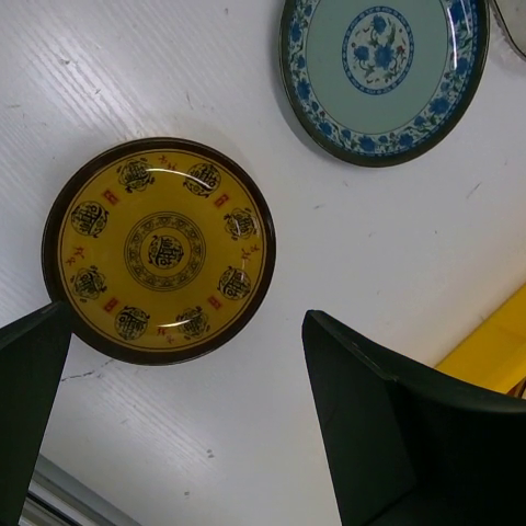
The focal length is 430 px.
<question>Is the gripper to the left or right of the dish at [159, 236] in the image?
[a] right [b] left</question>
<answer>[a] right</answer>
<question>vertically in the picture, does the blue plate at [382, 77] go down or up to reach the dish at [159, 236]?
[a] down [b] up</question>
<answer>[a] down</answer>
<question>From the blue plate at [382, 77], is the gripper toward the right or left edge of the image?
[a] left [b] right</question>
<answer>[a] left</answer>
